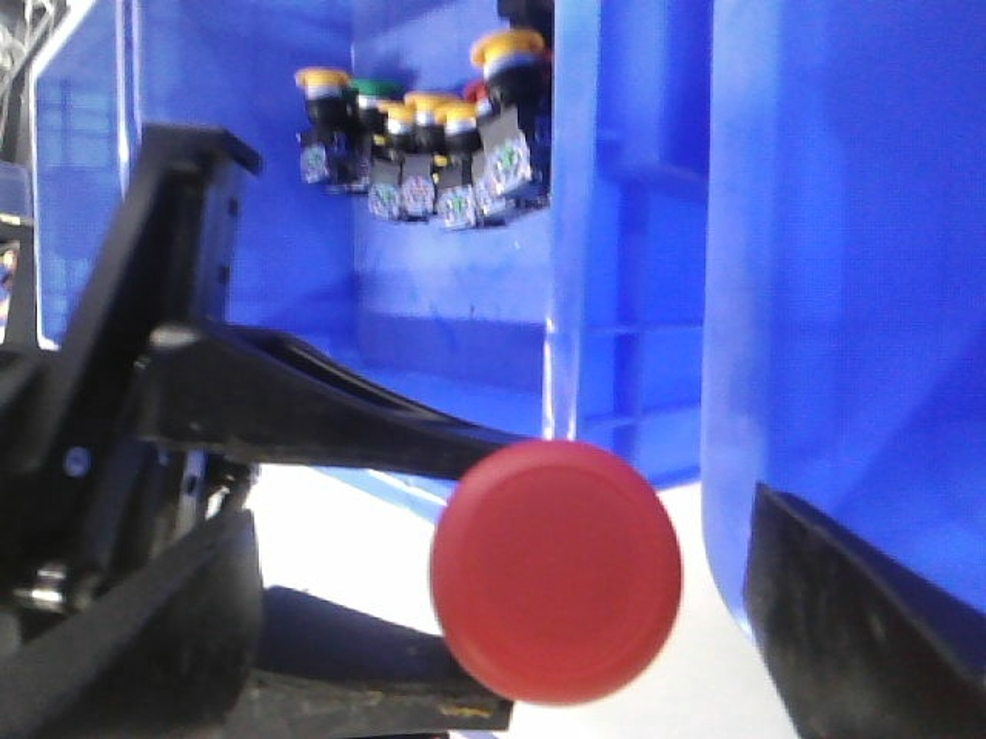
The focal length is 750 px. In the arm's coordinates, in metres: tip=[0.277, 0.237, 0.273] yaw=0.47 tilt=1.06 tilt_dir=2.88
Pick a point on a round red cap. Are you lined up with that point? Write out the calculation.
Round red cap: pixel (555, 575)
Spot straight below the gripper: (503, 558)
Error right in the picture ~ 0.013 m
Error up in the picture ~ -0.002 m
Picture right, in the arm's axes = (cos(yaw), sin(yaw)) = (cos(0.47), sin(0.47)) = (0.892, 0.453)
Picture up, in the arm's axes = (-sin(yaw), cos(yaw)) = (-0.453, 0.892)
Move = error right * picture right + error up * picture up = 0.013 * (0.892, 0.453) + (-0.002) * (-0.453, 0.892) = (0.013, 0.004) m
Goal = tip + move = (0.277, 0.237) + (0.013, 0.004) = (0.290, 0.241) m
Distance to move = sqrt(0.013**2 + 0.004**2) = 0.014 m
Lined up (within 0.02 m)? 0.014 < 0.02, so yes
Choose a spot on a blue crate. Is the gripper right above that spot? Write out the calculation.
Blue crate: pixel (617, 231)
Spot straight below the gripper: (503, 558)
Error right in the picture ~ -0.031 m (measured parallel to the ground, though from here the point appears right of the landing spot)
Error up in the picture ~ 0.082 m
Picture right, in the arm's axes = (cos(yaw), sin(yaw)) = (cos(0.47), sin(0.47)) = (0.892, 0.453)
Picture up, in the arm's axes = (-sin(yaw), cos(yaw)) = (-0.453, 0.892)
Move = error right * picture right + error up * picture up = -0.031 * (0.892, 0.453) + 0.082 * (-0.453, 0.892) = (-0.065, 0.059) m
Goal = tip + move = (0.277, 0.237) + (-0.065, 0.059) = (0.212, 0.296) m
Distance to move = sqrt((-0.065)**2 + 0.059**2) = 0.088 m
Lined up (within 0.02 m)? 0.088 >= 0.02, so no
